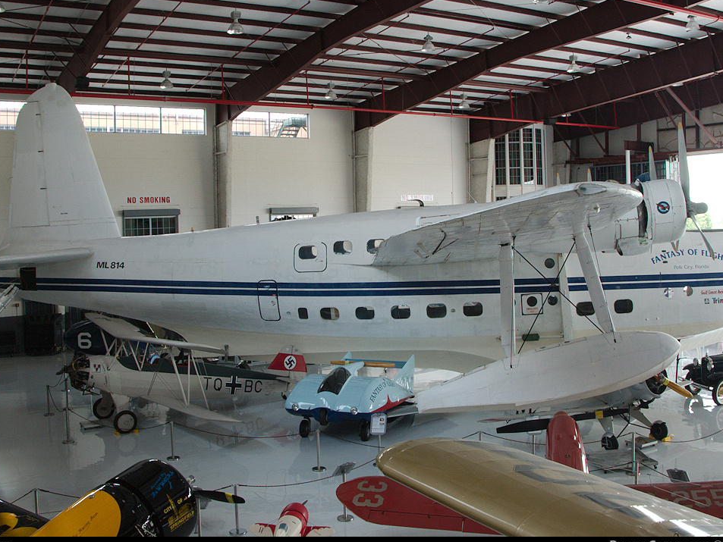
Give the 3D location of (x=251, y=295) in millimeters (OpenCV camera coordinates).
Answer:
(-1979, 438, 10120)

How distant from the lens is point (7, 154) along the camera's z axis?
19172mm

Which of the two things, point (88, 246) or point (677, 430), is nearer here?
point (677, 430)

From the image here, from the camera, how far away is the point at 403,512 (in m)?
5.53

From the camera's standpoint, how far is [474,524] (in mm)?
5288

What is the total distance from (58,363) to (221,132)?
10.1 m

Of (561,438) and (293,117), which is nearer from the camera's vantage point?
(561,438)

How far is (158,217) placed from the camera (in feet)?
69.8

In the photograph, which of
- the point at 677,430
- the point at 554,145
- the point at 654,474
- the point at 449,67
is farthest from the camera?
the point at 554,145

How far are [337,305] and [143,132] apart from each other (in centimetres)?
1483

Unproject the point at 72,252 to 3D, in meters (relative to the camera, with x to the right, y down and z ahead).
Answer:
(-5.33, -0.34, 10.42)

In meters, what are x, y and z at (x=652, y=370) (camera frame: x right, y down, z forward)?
(3.80, 1.30, 7.25)

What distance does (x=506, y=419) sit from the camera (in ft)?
29.1

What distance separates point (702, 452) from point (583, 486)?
5.56 meters

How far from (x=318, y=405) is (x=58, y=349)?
527 inches

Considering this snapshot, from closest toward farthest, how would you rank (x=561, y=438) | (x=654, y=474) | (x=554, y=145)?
1. (x=561, y=438)
2. (x=654, y=474)
3. (x=554, y=145)

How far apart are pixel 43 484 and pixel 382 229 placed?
20.6 ft

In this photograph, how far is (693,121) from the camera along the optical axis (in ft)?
81.4

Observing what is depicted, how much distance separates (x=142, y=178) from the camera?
2101cm

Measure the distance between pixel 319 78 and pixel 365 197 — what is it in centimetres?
525

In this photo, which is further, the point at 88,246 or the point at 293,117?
the point at 293,117

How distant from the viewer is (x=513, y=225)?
7394mm

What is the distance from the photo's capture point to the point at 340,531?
20.2 feet
